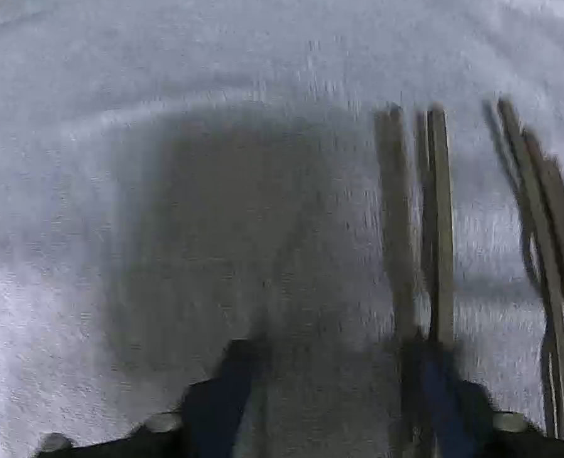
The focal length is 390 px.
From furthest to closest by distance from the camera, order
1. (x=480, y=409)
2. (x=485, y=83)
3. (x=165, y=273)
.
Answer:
(x=485, y=83)
(x=165, y=273)
(x=480, y=409)

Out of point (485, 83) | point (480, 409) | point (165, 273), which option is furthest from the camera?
point (485, 83)

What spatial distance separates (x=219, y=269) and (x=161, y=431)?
6.1cm

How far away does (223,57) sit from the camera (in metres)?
0.152

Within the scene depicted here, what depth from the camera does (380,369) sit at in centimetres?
11.4

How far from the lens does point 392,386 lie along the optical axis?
0.113 metres

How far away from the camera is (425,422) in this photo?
0.357 feet

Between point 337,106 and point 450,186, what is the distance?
0.053 meters

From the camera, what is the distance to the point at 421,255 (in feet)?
0.408

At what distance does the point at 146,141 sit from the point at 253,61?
5.4 cm

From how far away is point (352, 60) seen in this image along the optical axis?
0.149 meters

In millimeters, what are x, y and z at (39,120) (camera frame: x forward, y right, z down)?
(147, -113, -51)

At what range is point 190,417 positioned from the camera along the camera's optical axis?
79 millimetres

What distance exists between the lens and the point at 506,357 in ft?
0.372

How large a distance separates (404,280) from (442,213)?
0.028m

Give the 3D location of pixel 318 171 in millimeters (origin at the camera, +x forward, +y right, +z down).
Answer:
(134, 12, -20)

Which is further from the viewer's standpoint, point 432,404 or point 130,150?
point 130,150

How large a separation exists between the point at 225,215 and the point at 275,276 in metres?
0.027

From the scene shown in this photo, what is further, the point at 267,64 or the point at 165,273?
the point at 267,64

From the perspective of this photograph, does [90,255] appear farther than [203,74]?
No

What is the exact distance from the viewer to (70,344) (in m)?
0.119

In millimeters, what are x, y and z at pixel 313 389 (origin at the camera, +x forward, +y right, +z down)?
(114, 9, 51)
